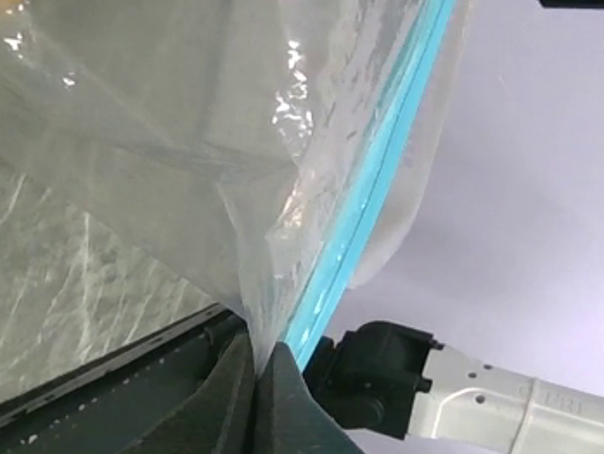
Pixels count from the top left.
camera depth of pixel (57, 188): 27 centimeters.
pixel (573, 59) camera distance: 75 centimeters.
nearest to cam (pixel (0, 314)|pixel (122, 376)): Pixel (0, 314).
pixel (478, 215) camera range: 80 centimeters.
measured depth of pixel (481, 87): 78 centimeters.
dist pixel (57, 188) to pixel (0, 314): 5 centimeters.
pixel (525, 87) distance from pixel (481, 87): 5 centimeters.
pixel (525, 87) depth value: 77 centimeters.
